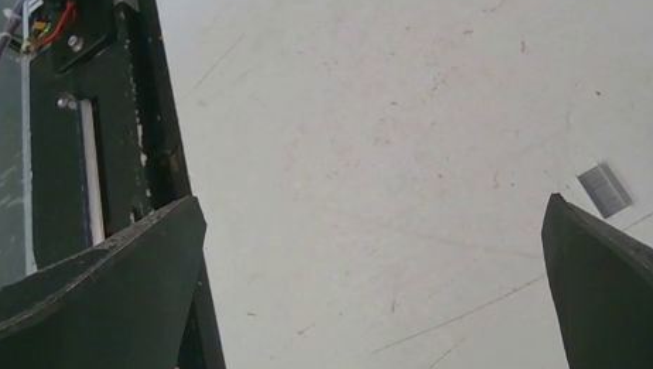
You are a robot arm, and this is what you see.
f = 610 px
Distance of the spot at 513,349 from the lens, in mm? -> 295 millimeters
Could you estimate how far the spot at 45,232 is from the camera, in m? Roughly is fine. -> 0.50 meters
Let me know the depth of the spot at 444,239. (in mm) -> 331 millimeters
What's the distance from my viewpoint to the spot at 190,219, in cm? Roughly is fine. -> 14 centimeters
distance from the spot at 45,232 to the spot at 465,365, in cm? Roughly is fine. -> 35 centimeters
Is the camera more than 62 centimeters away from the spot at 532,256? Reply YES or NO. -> NO
